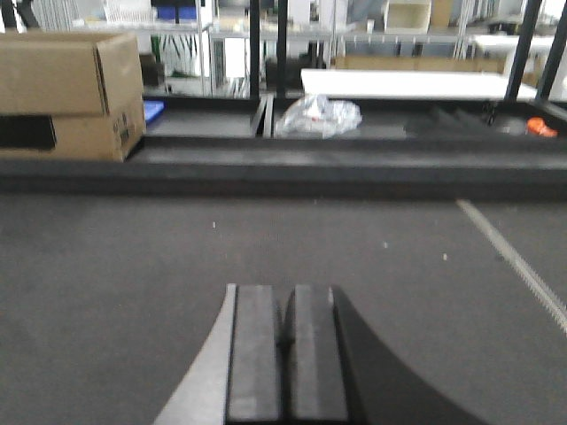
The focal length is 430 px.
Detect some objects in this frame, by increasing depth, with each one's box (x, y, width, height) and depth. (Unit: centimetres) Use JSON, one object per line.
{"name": "cardboard box", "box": [0, 31, 143, 84], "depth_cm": 80.7}
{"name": "cardboard box", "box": [0, 97, 145, 64], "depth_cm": 88.3}
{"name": "orange object", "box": [527, 117, 31, 20], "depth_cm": 151.5}
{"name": "clear plastic bag", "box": [276, 95, 86, 43], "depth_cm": 160.3}
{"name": "white board", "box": [301, 69, 235, 30], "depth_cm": 219.2}

